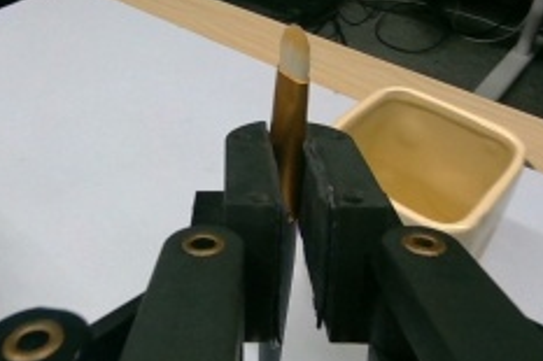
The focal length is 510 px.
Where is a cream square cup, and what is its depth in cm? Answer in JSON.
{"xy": [443, 157], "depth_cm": 27.6}
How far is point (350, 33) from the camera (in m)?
1.762
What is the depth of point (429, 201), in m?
0.295
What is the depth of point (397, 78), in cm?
50.3
